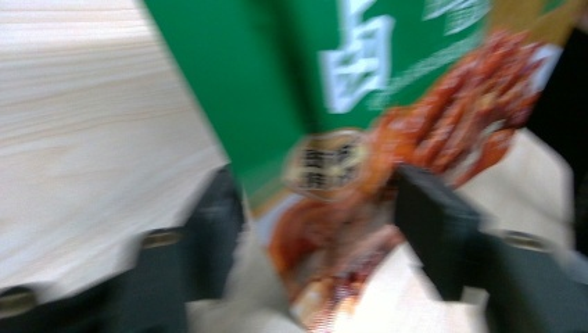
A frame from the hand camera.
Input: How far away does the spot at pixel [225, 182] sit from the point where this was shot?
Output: 3.4 inches
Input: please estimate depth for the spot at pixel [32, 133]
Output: 5.1 inches
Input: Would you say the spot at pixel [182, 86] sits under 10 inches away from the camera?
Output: yes
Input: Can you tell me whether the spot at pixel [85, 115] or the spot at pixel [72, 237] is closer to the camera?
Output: the spot at pixel [72, 237]
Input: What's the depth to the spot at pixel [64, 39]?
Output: 6.5 inches
